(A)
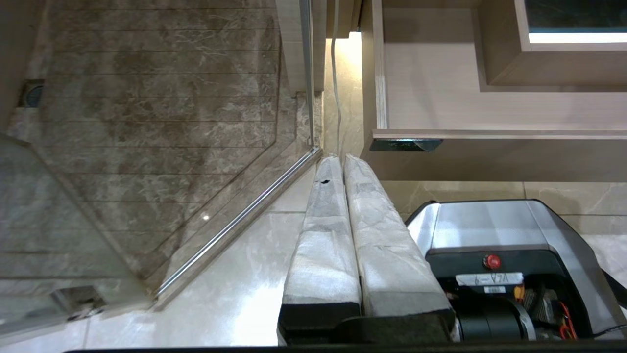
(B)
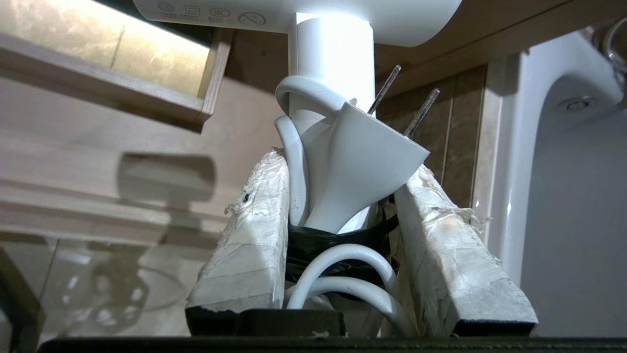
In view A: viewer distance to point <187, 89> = 97 cm
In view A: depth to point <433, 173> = 59 cm
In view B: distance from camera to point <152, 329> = 74 cm
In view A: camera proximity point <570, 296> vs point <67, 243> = Point <570, 296>
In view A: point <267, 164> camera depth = 90 cm
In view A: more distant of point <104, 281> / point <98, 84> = Point <98, 84>
